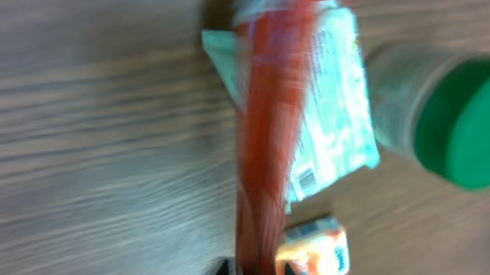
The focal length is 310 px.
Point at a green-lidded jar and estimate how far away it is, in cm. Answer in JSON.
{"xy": [463, 104], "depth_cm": 13.0}
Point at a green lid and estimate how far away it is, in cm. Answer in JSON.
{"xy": [488, 111], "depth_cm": 13.3}
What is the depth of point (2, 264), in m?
0.176
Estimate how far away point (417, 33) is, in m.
0.198
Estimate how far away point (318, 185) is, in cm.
19.7
